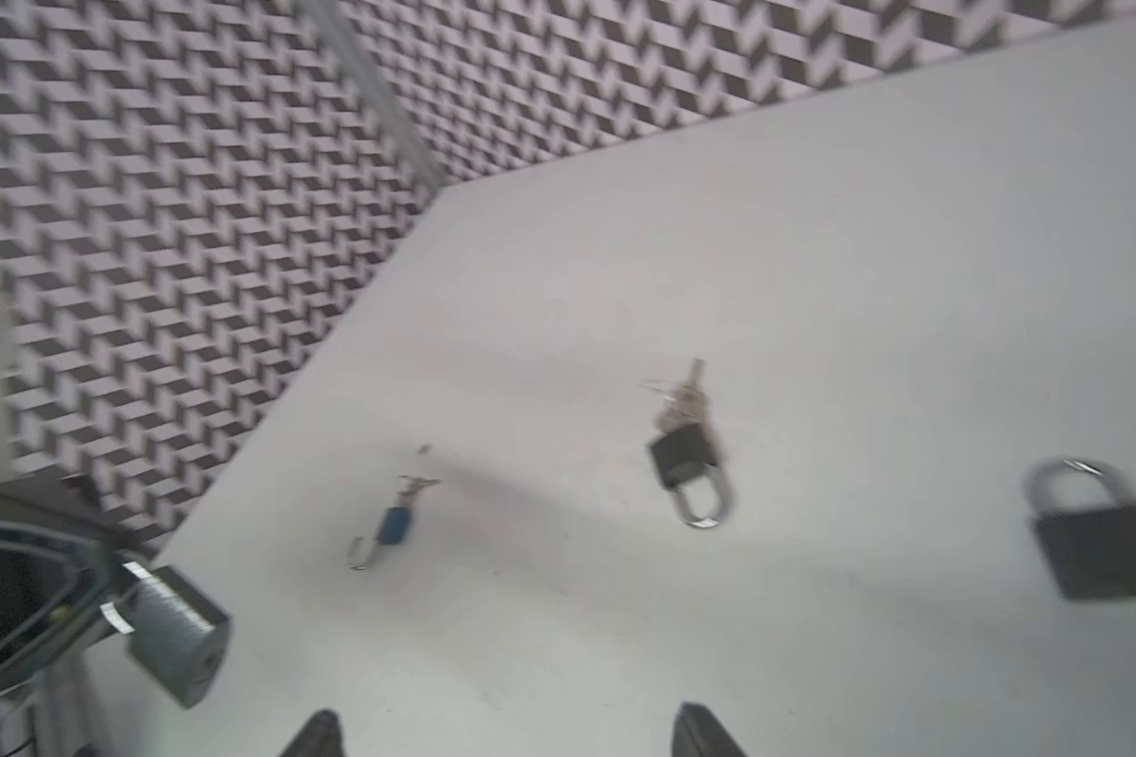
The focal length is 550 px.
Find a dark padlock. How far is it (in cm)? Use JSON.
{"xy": [1112, 553], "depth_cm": 18.2}
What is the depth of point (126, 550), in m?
0.179
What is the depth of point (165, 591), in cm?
16.9
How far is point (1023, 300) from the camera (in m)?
0.256
